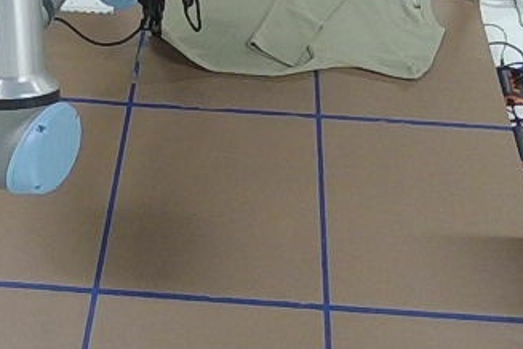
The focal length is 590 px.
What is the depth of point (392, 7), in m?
1.414
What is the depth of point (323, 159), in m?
1.180
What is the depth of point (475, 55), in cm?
133.9
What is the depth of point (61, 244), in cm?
107.2
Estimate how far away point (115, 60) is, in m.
1.326
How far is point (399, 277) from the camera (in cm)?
103.8
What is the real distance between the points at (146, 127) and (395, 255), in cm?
54.3
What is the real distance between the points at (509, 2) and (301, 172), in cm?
86.1
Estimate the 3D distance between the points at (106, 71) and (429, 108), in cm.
70.3
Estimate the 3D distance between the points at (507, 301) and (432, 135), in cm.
35.2
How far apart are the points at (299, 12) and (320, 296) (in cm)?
68.2
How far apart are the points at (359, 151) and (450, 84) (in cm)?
28.5
